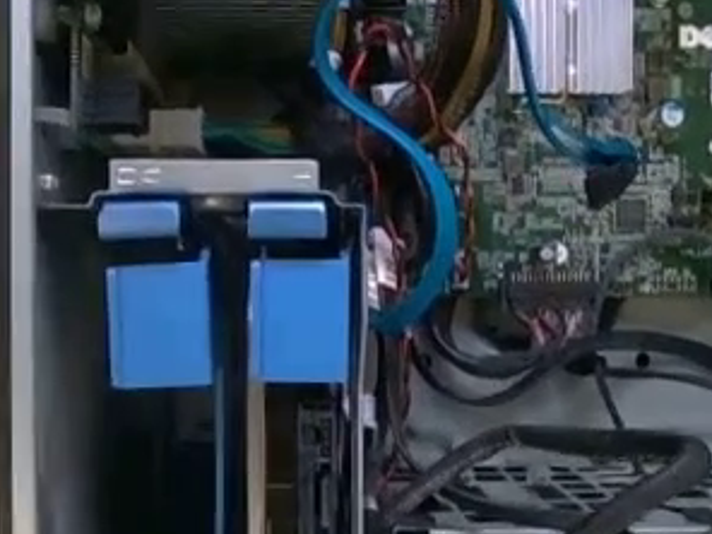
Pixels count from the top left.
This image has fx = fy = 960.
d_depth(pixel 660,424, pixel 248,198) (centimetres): 15.3
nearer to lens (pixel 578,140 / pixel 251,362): pixel 251,362
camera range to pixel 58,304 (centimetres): 20.0
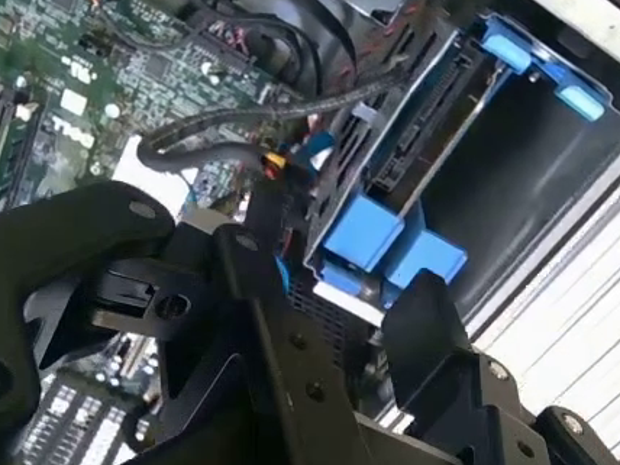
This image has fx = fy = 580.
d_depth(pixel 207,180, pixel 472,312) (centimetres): 13.0
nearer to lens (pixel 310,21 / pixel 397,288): pixel 397,288
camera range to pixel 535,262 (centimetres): 20.7
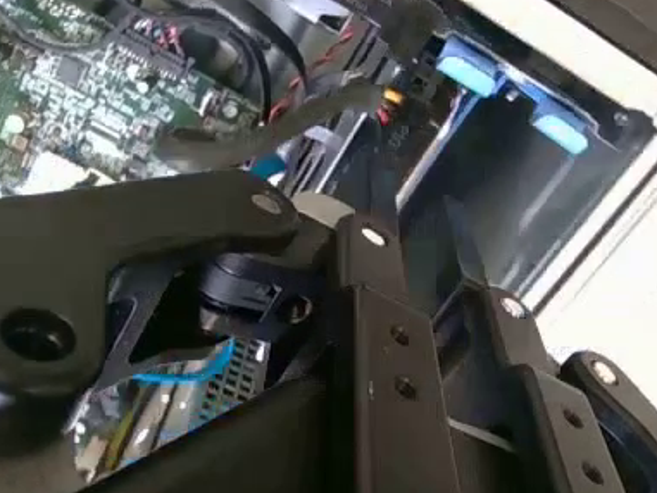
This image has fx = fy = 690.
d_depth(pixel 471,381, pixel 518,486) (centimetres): 2.6
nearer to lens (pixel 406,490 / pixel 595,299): pixel 406,490
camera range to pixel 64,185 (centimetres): 33.8
